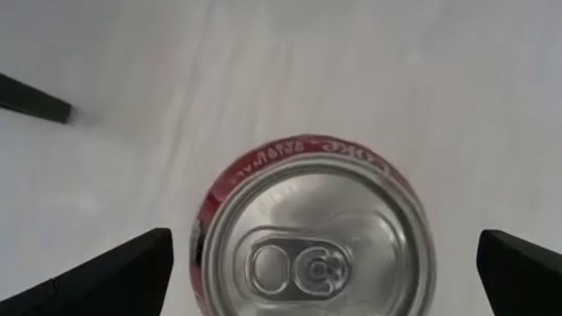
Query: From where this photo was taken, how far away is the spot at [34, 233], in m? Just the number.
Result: 0.212
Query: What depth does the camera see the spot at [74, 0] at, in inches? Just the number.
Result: 8.7
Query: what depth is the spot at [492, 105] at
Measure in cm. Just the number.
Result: 22.5
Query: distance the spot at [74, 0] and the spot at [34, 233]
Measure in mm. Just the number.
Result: 124
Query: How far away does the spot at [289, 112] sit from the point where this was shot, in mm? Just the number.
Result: 221
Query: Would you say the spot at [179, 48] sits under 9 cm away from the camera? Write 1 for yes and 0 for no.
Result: 0
